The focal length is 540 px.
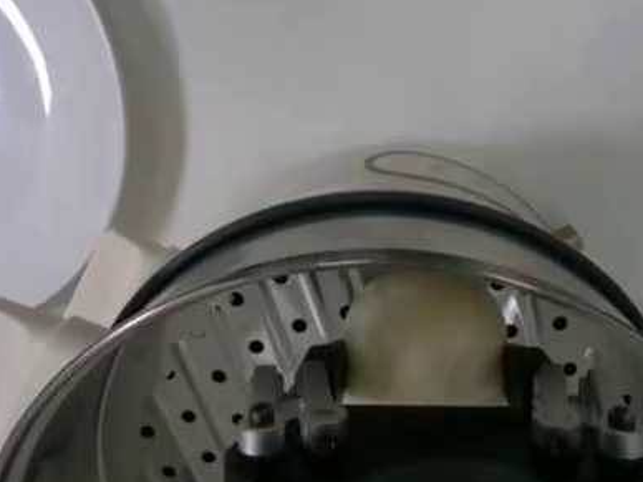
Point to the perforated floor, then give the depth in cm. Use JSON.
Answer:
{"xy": [217, 391], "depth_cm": 26.9}

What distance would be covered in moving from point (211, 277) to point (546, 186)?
0.252 meters

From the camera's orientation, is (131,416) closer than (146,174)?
Yes

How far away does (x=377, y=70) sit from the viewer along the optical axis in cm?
34.8

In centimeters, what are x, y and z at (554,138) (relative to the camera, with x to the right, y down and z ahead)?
(15.8, -7.0, 34.9)

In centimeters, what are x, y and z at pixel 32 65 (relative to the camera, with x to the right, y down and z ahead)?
(-17.8, -11.0, 36.2)

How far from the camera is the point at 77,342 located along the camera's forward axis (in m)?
0.211

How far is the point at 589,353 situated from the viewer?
0.249 metres

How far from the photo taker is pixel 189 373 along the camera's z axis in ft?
0.878

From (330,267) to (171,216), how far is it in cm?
23.1

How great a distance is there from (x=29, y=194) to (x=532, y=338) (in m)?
0.338

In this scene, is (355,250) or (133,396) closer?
(355,250)

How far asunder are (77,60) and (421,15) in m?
0.213

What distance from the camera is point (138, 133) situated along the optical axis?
0.379 metres

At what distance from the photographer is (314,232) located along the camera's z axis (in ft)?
0.716

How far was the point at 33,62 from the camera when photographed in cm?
36.1

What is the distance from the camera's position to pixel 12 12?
35.1 cm

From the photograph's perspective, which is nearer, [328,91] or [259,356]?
[259,356]
